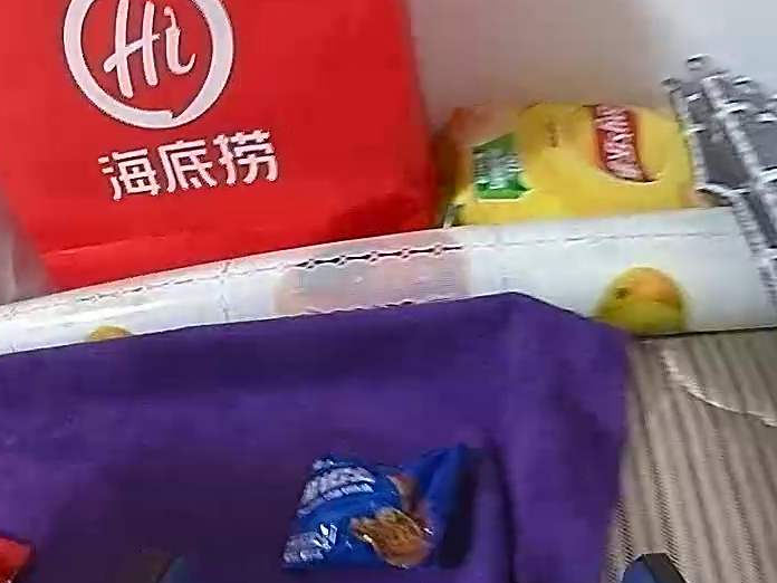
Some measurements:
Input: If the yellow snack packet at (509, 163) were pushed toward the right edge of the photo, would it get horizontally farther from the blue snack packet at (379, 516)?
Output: yes
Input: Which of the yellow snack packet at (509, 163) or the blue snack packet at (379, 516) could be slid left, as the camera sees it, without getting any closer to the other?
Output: the blue snack packet
